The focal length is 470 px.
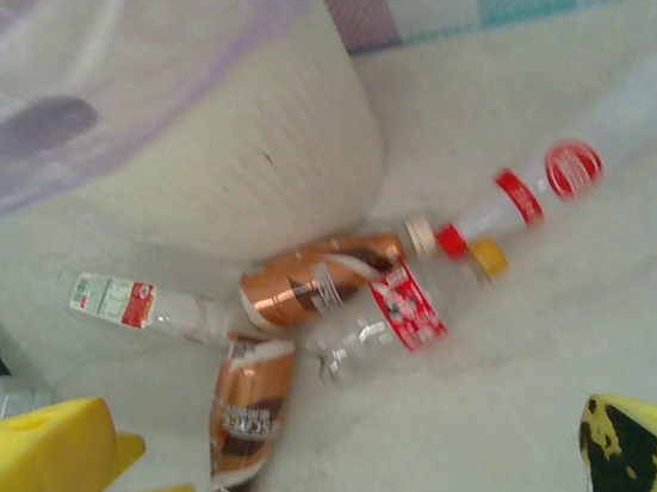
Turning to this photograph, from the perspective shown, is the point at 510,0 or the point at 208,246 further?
the point at 510,0

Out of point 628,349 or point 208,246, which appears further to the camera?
point 208,246

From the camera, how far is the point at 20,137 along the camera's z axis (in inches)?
8.77

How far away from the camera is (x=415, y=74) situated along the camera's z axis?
477mm

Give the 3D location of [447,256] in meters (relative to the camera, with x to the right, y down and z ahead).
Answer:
(0.092, 0.008, 0.360)

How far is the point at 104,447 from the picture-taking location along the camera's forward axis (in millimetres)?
92

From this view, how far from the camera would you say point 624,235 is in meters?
0.34

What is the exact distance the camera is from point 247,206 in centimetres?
32.8

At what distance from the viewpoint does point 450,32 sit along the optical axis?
1.588 ft

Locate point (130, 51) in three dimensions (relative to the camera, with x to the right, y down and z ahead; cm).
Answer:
(-8.6, -8.5, 20.4)

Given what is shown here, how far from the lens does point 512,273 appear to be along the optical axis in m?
0.36

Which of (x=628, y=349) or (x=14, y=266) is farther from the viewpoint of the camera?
(x=14, y=266)

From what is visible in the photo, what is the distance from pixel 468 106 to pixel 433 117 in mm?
33

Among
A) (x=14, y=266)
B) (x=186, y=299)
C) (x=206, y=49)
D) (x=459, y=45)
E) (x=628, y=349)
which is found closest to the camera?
(x=206, y=49)

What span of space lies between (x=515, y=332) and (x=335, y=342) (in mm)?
134

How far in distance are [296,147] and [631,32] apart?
12.48 inches

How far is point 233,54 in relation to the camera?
0.765ft

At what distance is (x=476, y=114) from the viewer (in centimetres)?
42.9

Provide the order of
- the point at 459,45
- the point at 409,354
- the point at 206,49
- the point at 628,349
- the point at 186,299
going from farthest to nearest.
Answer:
1. the point at 459,45
2. the point at 186,299
3. the point at 409,354
4. the point at 628,349
5. the point at 206,49

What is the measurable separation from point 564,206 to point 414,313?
15.4cm

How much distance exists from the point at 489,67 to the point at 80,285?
0.46 meters

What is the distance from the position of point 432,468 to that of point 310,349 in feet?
0.40

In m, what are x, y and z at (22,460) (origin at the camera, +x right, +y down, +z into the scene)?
(-0.045, 0.032, 0.069)
